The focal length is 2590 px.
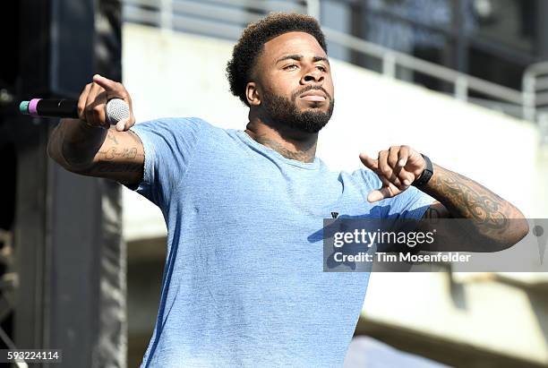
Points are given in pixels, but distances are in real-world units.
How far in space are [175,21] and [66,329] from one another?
8.87 m

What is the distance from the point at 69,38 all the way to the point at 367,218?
4.76 metres

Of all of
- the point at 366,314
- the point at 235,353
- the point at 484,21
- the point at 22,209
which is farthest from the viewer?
the point at 484,21

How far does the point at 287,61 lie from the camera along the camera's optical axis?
27.3 ft

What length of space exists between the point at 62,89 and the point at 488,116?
1163 cm

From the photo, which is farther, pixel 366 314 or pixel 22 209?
pixel 366 314

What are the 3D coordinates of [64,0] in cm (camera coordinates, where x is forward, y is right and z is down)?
(1267, -103, -90)

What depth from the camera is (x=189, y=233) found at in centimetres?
771

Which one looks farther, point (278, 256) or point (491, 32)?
point (491, 32)

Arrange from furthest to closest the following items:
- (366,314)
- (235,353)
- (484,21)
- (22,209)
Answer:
(484,21) → (366,314) → (22,209) → (235,353)

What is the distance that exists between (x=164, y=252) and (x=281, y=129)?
12342 mm

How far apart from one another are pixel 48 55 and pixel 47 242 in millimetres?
913

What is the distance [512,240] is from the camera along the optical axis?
802 centimetres

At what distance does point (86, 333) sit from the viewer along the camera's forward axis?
488 inches

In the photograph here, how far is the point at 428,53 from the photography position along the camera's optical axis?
91.1ft

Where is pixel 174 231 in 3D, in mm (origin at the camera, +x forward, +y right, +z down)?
(7820, -302, 144)

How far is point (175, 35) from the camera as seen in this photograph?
1947 centimetres

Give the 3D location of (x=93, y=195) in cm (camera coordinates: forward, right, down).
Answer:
(1270, -89, 6)

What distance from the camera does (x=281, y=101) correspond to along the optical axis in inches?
322

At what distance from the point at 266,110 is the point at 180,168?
1.70 ft

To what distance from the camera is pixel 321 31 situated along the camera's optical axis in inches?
347

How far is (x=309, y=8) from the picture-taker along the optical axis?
20891 mm

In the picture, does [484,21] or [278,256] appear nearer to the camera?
[278,256]
